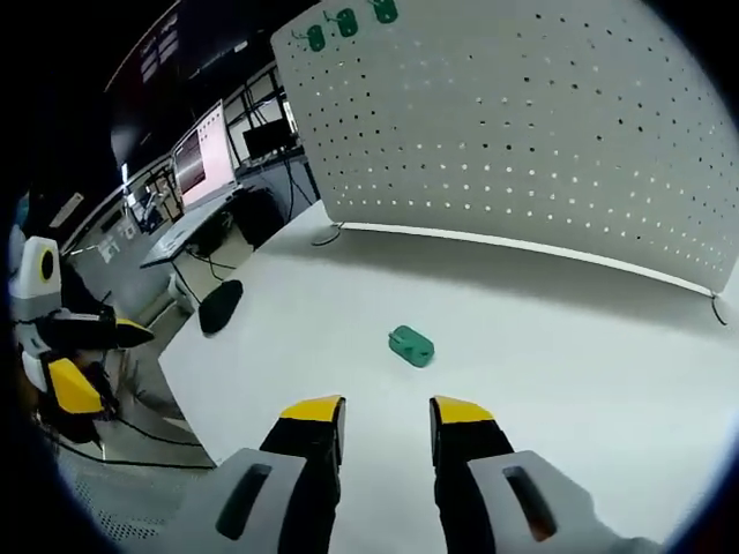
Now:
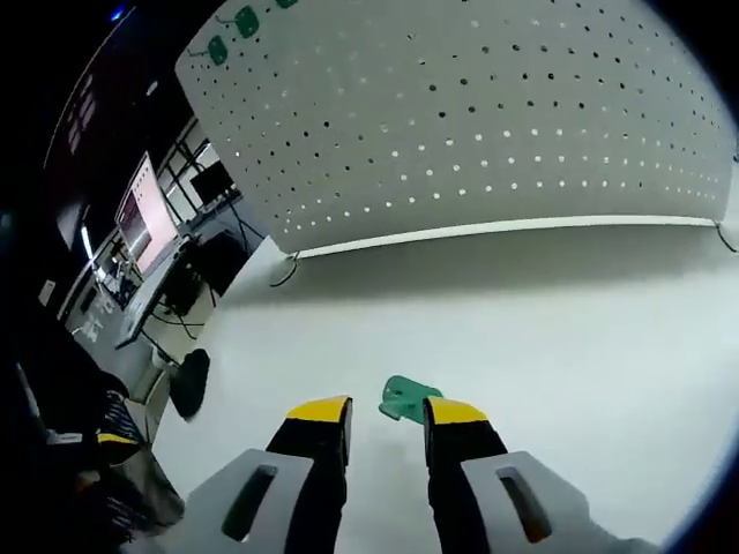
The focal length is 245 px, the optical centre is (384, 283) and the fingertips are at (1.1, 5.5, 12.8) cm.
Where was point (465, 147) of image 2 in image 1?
[498, 174]
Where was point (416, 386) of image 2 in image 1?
[418, 337]
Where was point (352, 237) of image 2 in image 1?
[393, 222]
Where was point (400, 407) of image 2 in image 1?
[401, 349]
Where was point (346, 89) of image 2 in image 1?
[415, 106]
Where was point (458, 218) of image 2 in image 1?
[481, 229]
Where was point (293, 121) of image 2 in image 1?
[369, 118]
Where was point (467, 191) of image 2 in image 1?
[491, 208]
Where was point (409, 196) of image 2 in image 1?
[446, 201]
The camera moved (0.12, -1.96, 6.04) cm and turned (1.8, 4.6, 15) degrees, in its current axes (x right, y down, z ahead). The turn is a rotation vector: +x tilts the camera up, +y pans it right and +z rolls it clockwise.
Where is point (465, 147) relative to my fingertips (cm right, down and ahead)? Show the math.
Match in image 1: (498, 174)
Lens distortion: too large to triangulate
Estimated depth ≈ 18.0 cm
Right of the camera ≈ 7.1 cm
Down from the camera ≈ -11.8 cm
From the fingertips = (right, down, depth) − fingertips = (7.1, -11.8, 18.0) − (1.1, 5.5, 12.8) = (6.0, -17.3, 5.2) cm
Would closing now pinch that exact spot? no
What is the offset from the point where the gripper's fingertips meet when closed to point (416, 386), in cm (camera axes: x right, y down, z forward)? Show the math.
Match in image 1: (418, 337)
Lens distortion: too large to triangulate
Estimated depth ≈ 14.5 cm
Right of the camera ≈ 2.0 cm
Down from the camera ≈ 6.5 cm
From the fingertips = (right, down, depth) − fingertips = (2.0, 6.5, 14.5) − (1.1, 5.5, 12.8) = (0.9, 1.0, 1.7) cm
Would closing now pinch that exact spot? no
